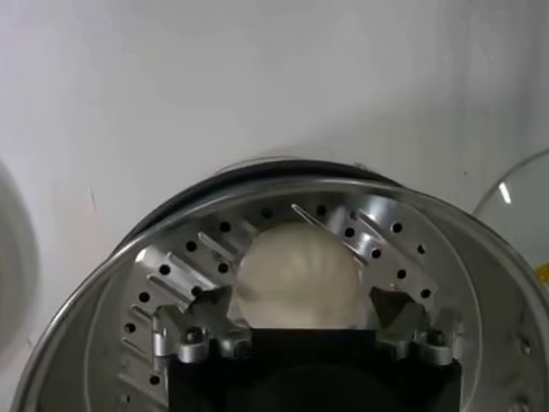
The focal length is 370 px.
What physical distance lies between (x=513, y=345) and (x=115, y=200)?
353mm

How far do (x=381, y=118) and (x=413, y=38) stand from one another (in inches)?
3.36

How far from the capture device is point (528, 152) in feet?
1.35

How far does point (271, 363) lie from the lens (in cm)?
14.5

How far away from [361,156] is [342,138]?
0.03 meters

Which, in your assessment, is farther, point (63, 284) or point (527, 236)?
point (527, 236)

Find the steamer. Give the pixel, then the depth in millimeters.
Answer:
(460, 263), 255 millimeters

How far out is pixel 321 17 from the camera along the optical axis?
1.189 ft

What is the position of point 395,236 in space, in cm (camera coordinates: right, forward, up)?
(8.2, 24.9, -2.1)

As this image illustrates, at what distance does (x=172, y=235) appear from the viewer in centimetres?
23.0

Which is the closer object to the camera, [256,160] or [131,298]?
[131,298]

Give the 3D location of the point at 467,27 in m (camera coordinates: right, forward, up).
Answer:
(0.202, 0.381, 0.186)

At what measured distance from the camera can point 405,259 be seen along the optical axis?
253mm

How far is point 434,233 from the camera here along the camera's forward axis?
0.818ft

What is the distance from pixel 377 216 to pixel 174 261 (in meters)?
0.13

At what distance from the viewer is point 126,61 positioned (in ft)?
1.15

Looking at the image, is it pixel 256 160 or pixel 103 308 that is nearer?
pixel 103 308

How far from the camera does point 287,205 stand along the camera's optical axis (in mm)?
237
